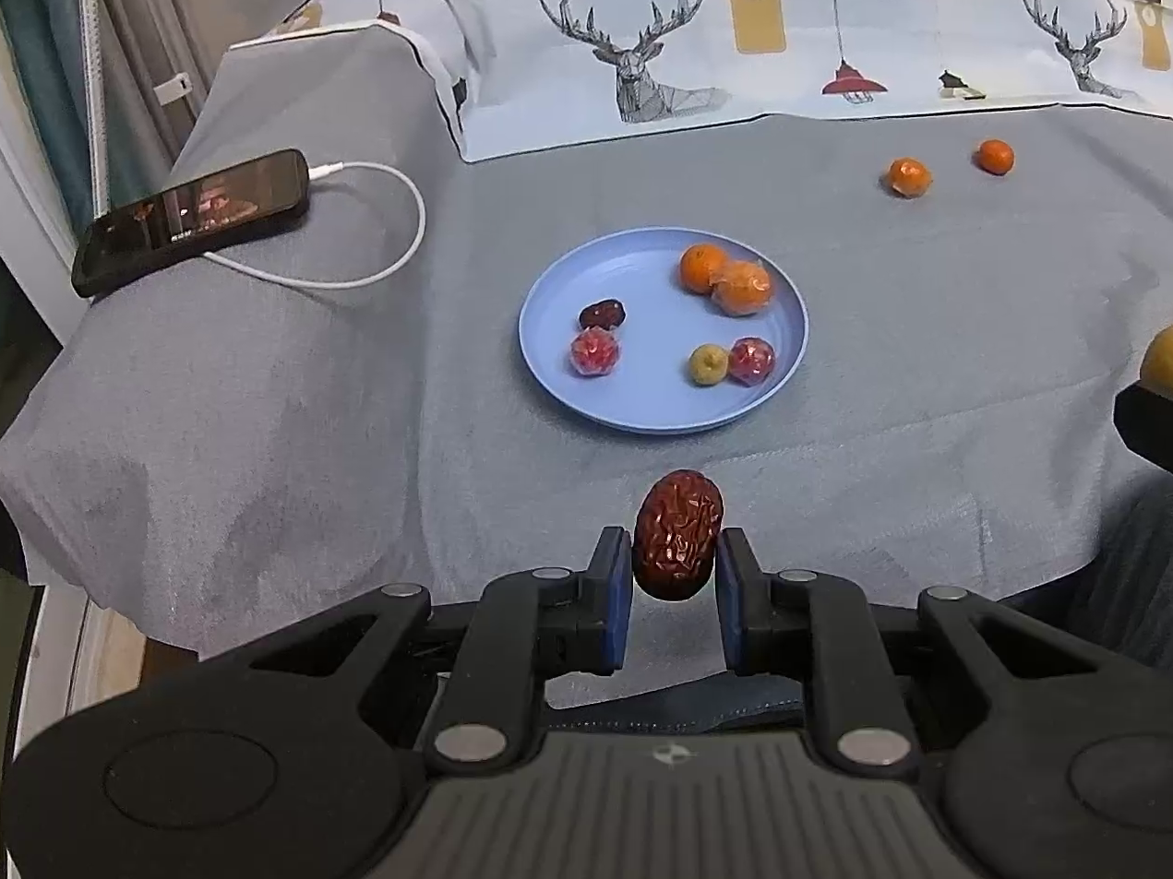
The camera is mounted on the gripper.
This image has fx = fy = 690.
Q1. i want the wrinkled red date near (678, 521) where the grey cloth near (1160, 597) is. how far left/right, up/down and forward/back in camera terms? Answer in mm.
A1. right by 273, down by 93, forward by 151

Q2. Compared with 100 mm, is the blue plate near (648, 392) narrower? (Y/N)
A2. N

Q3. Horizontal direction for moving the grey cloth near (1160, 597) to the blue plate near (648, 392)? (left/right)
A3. left

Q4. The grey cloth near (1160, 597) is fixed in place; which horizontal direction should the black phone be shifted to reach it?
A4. right

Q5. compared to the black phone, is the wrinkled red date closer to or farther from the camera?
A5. closer

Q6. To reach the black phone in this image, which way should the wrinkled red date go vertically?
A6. up

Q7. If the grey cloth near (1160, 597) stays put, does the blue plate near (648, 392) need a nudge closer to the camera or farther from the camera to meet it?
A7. closer

